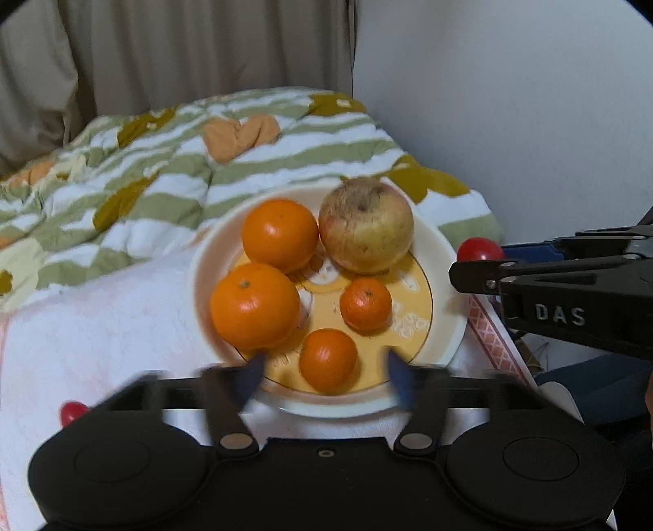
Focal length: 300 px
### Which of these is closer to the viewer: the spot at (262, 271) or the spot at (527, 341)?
the spot at (262, 271)

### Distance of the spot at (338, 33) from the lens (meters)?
Looks like 0.901 m.

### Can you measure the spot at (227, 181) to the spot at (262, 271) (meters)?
About 0.534 m apart.

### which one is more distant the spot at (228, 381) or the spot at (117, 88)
The spot at (117, 88) is farther.

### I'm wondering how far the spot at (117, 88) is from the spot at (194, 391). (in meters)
Roughly 1.341 m in a straight line.

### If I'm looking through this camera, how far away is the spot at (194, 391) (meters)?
It's about 0.090 m away.

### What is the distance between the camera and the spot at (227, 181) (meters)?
It's 0.632 m away.

